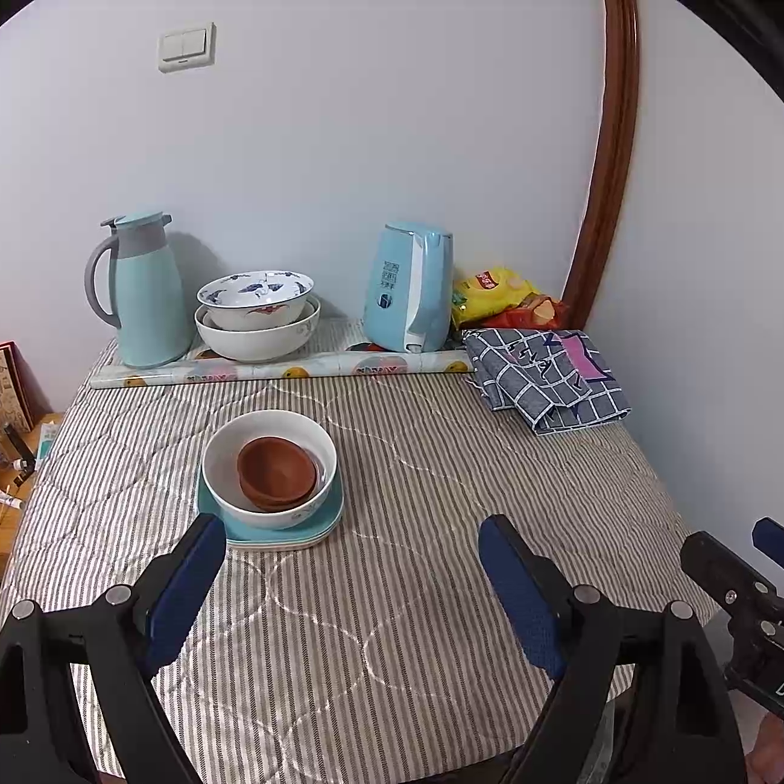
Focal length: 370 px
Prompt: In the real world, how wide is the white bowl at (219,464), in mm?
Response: 124 millimeters

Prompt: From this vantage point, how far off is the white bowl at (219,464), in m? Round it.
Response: 0.33 meters

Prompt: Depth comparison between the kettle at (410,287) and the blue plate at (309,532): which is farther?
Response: the kettle

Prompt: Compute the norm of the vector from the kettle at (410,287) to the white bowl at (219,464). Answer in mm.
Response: 367 millimeters

